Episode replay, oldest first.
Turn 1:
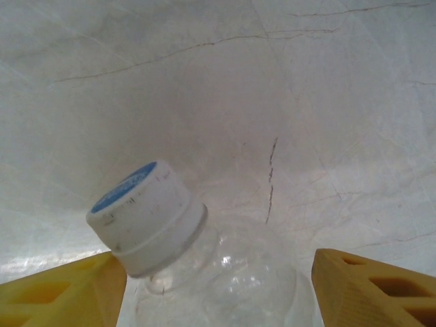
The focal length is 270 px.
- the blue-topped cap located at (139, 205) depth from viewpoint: 7.6 centimetres
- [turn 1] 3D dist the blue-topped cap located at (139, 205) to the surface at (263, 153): 6.4 centimetres
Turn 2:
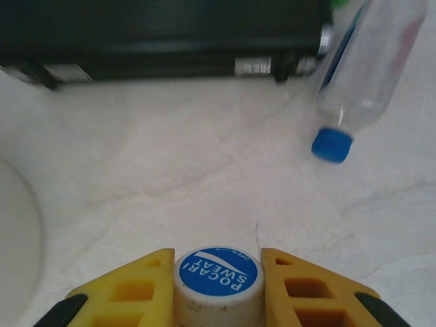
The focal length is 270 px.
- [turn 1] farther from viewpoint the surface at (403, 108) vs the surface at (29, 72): the surface at (403, 108)
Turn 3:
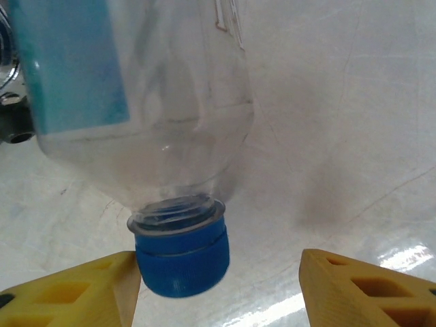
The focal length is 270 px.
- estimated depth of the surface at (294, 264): 11.1 centimetres
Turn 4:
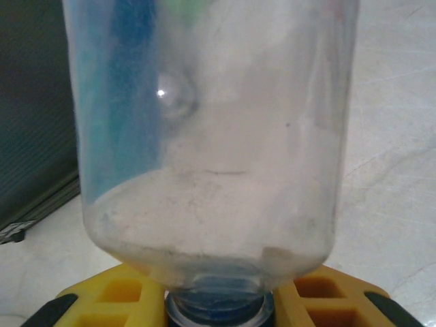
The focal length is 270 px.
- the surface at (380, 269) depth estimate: 18.4 centimetres
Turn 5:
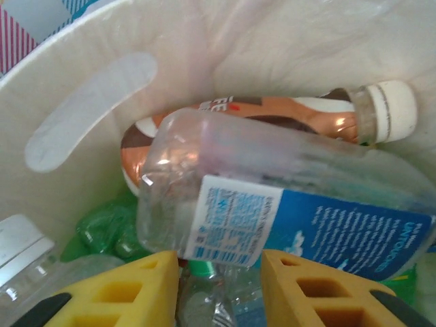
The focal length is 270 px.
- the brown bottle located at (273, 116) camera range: 13.9 centimetres
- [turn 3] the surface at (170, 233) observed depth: 7.5 centimetres
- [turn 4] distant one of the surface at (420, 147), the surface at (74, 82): the surface at (74, 82)
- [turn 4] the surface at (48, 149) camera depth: 21.7 centimetres
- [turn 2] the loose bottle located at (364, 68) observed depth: 22.5 centimetres
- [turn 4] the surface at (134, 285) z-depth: 6.8 centimetres
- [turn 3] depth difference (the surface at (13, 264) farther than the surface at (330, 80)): 5.8 centimetres
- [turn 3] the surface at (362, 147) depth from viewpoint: 9.5 centimetres
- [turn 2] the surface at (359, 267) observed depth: 25.1 centimetres
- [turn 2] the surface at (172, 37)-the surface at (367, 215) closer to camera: the surface at (172, 37)
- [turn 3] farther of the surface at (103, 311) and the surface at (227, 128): the surface at (227, 128)
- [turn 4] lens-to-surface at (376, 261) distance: 18.5 centimetres
